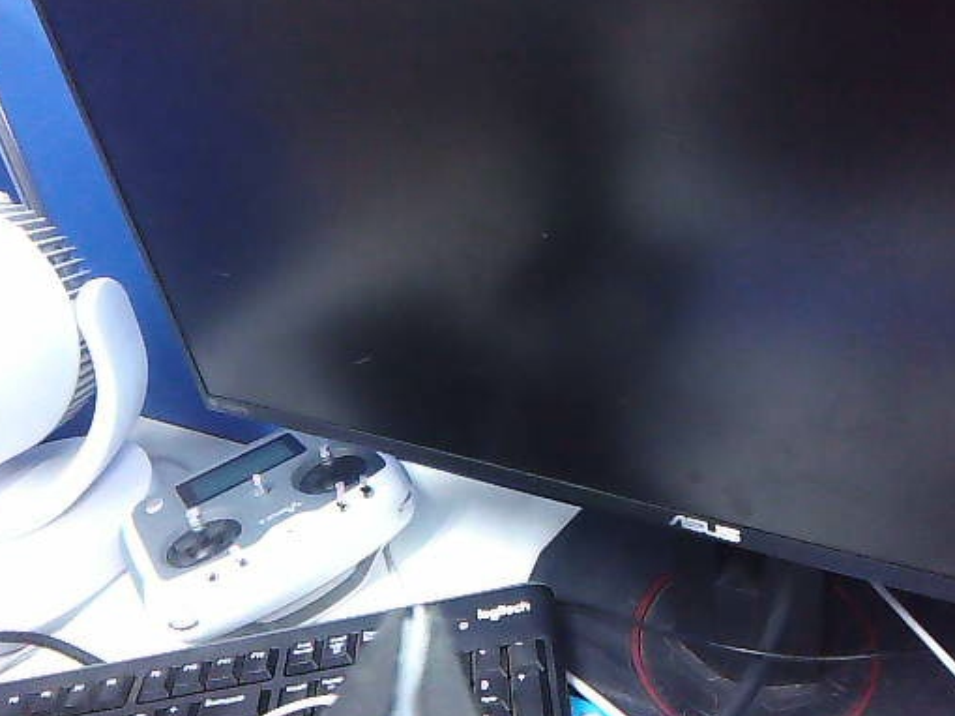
gripper line to the keyboard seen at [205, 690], vertical (wrist cam) - 34.6cm down
depth to the keyboard - 46.2cm
L/R of the keyboard w.r.t. gripper - left
sideways offset of the big dark monitor from fingertips - 5.0cm right
